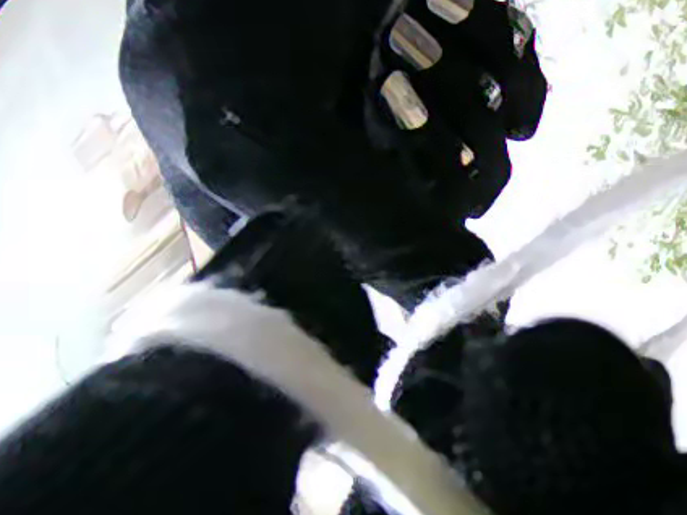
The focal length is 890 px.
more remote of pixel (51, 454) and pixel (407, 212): pixel (407, 212)
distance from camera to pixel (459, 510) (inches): 3.0
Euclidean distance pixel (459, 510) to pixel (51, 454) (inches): 1.3
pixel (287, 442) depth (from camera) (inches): 3.0
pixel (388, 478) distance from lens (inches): 3.1
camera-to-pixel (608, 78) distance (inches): 23.3
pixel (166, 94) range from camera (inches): 7.7
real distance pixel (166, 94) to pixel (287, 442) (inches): 5.2
